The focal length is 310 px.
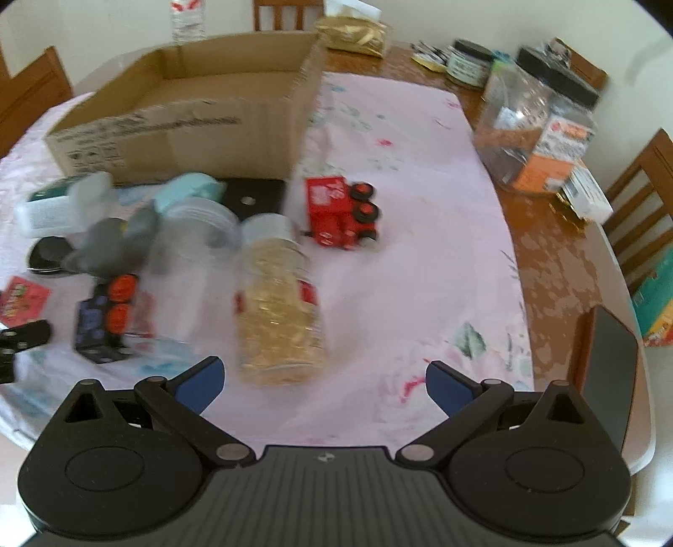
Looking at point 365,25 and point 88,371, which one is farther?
point 365,25

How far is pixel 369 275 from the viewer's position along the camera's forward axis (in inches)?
8.16

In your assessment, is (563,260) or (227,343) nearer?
(227,343)

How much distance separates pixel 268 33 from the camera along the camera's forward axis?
11.99 inches

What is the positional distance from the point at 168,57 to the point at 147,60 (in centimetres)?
3.6

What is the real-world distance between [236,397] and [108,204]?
8.29 inches

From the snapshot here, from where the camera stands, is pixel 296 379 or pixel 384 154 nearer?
pixel 296 379

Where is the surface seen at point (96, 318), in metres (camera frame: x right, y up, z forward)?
(-0.137, -0.018, 0.151)

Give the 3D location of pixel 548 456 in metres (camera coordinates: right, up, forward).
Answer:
(0.046, -0.034, 0.045)

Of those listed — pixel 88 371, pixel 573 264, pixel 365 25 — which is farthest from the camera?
pixel 365 25

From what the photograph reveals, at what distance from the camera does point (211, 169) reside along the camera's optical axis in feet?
0.753

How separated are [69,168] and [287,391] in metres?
0.293

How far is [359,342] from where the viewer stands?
0.603 ft

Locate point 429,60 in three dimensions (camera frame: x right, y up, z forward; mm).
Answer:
(188, 414, 436)

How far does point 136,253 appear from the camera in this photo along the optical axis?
0.176m

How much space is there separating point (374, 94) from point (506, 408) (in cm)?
39.4

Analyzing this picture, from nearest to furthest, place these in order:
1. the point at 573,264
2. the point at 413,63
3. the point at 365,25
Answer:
the point at 573,264
the point at 365,25
the point at 413,63

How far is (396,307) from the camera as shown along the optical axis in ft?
0.645

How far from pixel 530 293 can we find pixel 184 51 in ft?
1.661

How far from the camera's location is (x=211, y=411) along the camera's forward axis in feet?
0.517

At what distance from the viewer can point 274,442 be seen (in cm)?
15.2

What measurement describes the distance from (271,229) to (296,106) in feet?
0.356

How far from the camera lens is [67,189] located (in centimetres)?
17.3
